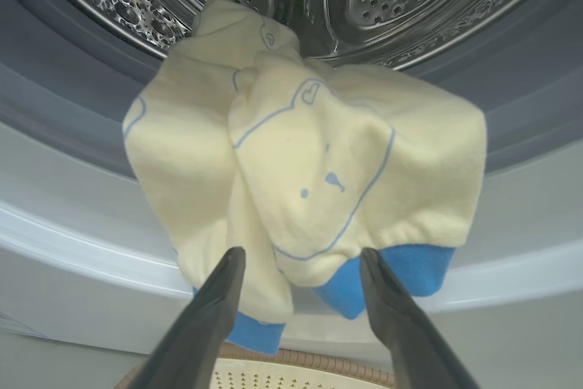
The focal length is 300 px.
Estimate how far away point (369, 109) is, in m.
0.110
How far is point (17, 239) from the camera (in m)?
0.154
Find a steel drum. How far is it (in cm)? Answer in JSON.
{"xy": [376, 24], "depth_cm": 40.8}
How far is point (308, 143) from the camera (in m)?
0.111
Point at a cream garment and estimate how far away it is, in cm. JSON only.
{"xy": [303, 177], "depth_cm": 11.1}
